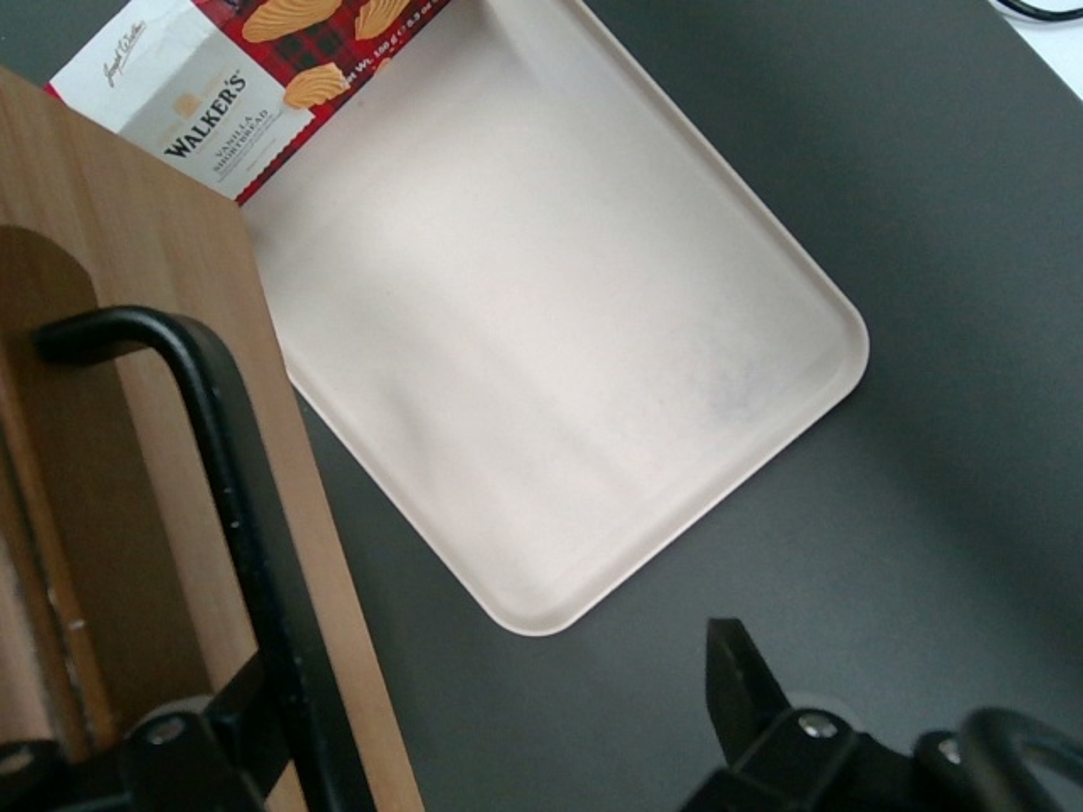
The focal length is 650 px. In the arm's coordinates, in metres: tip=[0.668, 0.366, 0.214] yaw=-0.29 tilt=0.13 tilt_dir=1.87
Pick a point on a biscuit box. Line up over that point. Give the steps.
Biscuit box: pixel (220, 85)
Spot straight below the gripper: (564, 489)
Gap right in the picture ≈ -0.156 m
Gap up in the picture ≈ 0.209 m
Picture right, in the arm's axes = (cos(yaw), sin(yaw)) = (cos(-0.29), sin(-0.29)) = (0.958, -0.286)
Picture up, in the arm's axes = (-sin(yaw), cos(yaw)) = (0.286, 0.958)
Move = gap right * picture right + gap up * picture up = -0.156 * (0.958, -0.286) + 0.209 * (0.286, 0.958) = (-0.090, 0.245) m
New position = tip + move = (0.668, 0.366) + (-0.090, 0.245) = (0.578, 0.611) m
Distance to move = sqrt((-0.090)^2 + 0.245^2) = 0.261 m
Already lined up (within 0.02 m)? 0.261 >= 0.02, so no
